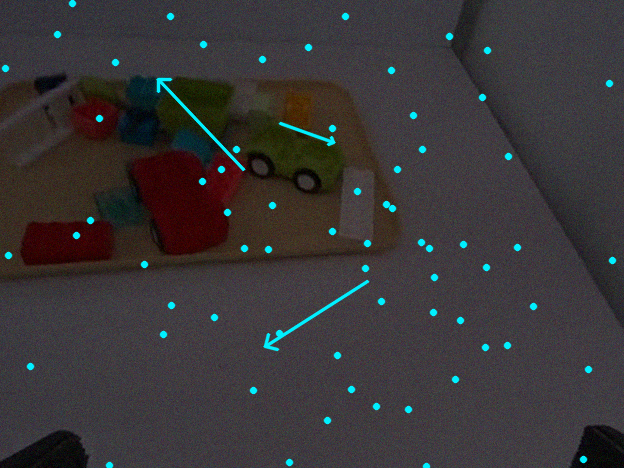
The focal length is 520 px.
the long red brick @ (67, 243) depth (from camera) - 16 in
